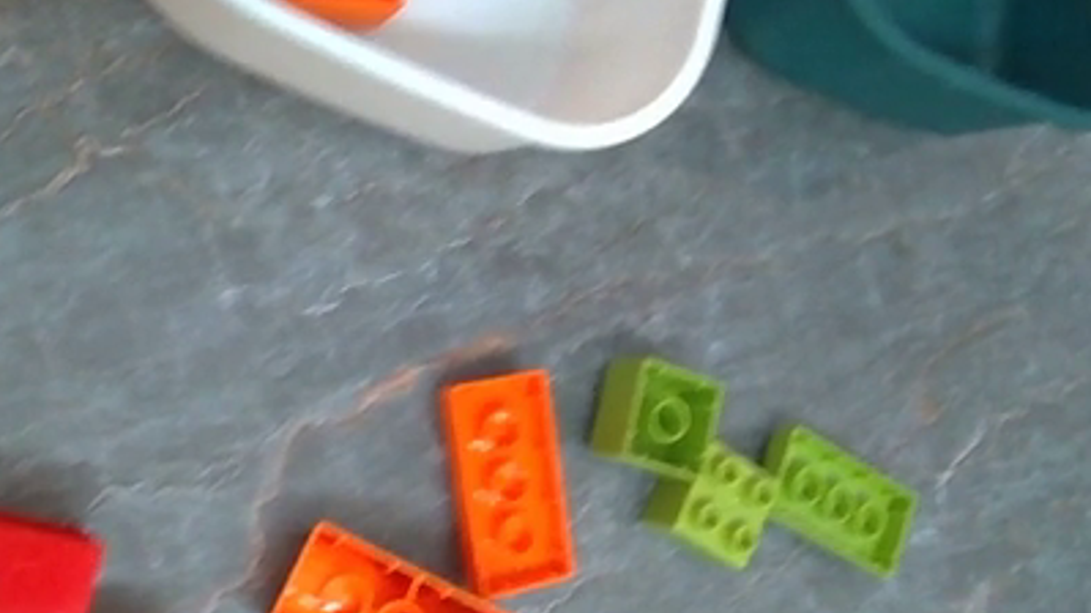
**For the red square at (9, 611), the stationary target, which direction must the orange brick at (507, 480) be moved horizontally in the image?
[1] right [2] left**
2

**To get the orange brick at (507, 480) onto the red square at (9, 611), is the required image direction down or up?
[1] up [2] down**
2

